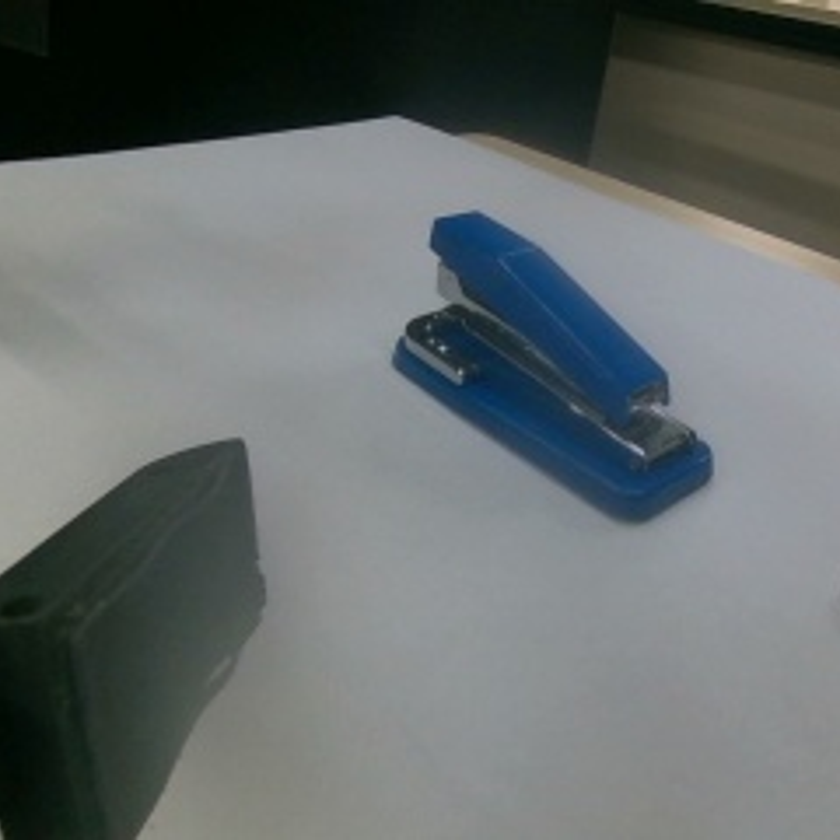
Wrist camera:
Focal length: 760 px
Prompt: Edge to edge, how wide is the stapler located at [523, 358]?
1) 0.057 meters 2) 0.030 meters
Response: 1) 0.057 meters

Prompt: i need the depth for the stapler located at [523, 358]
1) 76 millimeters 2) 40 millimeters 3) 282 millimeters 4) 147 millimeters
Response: 3) 282 millimeters

